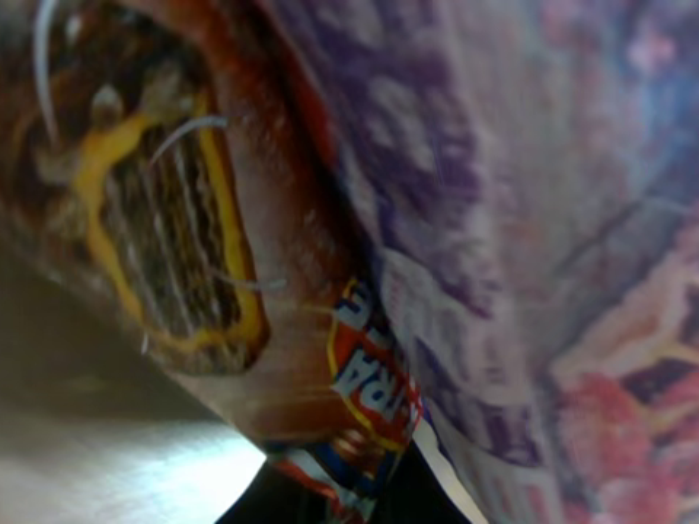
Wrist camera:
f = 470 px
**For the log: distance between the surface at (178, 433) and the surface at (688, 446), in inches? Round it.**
3 inches

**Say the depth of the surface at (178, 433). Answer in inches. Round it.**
4 inches

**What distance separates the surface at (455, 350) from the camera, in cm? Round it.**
6 centimetres

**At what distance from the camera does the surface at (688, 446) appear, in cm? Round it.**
6 centimetres

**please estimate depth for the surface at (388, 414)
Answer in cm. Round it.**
7 centimetres

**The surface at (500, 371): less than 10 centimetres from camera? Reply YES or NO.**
YES

